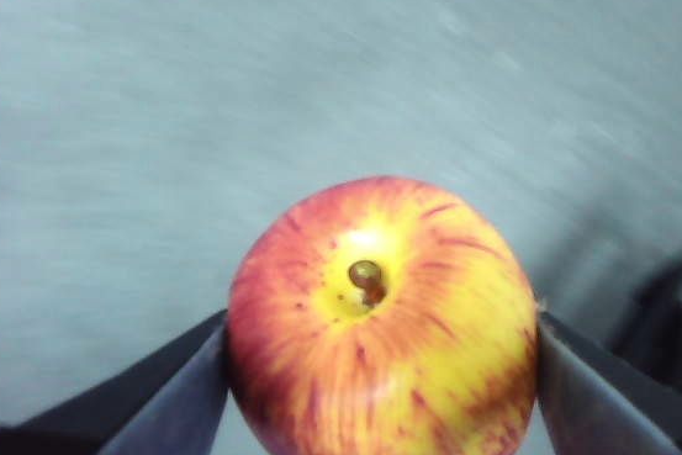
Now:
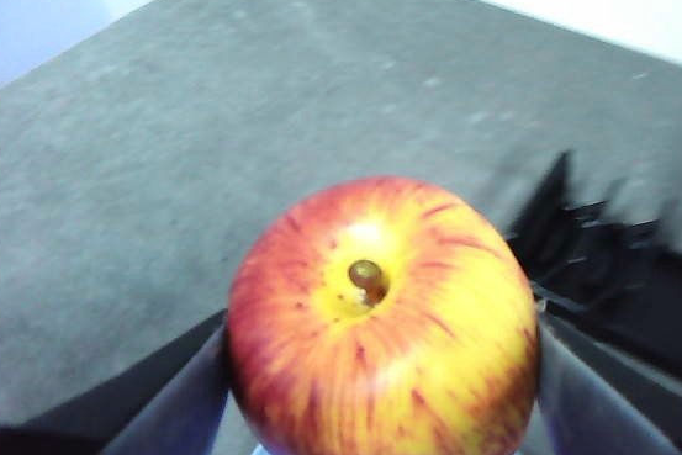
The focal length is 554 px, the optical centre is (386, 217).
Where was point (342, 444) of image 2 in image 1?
moved
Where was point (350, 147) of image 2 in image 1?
[384, 150]
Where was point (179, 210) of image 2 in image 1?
[150, 225]
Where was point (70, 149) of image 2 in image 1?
[11, 108]
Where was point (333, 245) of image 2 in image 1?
moved
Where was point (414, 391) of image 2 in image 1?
moved
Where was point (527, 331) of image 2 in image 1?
on the gripper
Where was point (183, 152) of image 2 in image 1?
[160, 131]
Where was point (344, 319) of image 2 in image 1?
moved
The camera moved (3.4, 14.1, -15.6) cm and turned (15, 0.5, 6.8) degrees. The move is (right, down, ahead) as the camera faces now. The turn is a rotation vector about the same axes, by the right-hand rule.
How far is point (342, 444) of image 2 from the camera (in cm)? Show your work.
In image 1: it moved, so can't triangulate
Depth by eye ≈ 9.8 cm
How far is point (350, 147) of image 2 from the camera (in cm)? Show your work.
In image 1: (384, 150)
Lens distortion: small
Corrected for the turn = (384, 150) rotated by (-15, -0.5, -6.8) degrees = (380, 297)
Shift in y = 297 − 147 = 150 px
Pixels from centre = 297 − 217 = 80 px
Depth = (focal length × move down − pixels from centre × move ahead) ÷ shift = (554 × 14.1 − 80 × (-15.6)) ÷ 150 = (7811.4 − (-1248)) ÷ 150 = 9059.4 ÷ 150 = 60.4 cm
